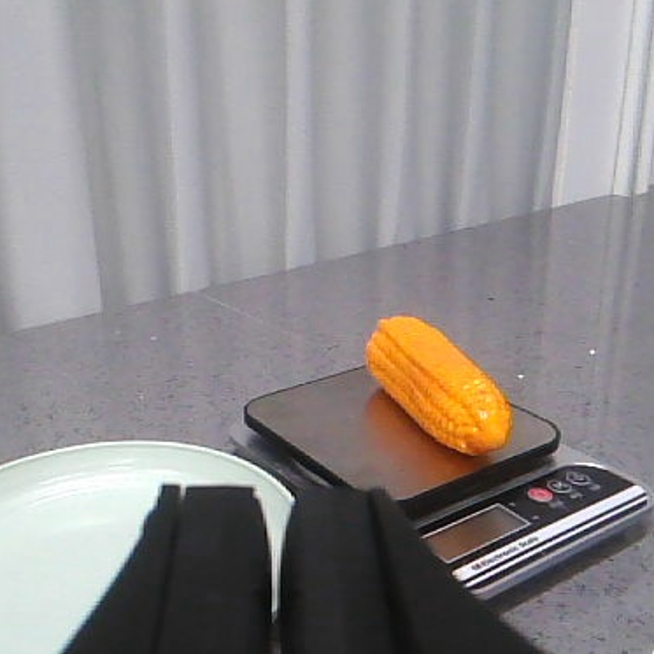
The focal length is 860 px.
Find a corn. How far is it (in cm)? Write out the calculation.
Location: (426, 374)
Opposite edges: (409, 415), (468, 356)
Span in pixels = sqrt((468 - 409)^2 + (415 - 356)^2) = 83 px
Real span ≈ 4.6 cm
Depth = focal length * real span / span in pixels = 860 * 4.6 / 83 = 47.7 cm
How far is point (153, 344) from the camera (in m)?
0.73
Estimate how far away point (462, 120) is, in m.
1.00
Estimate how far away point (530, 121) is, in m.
1.08
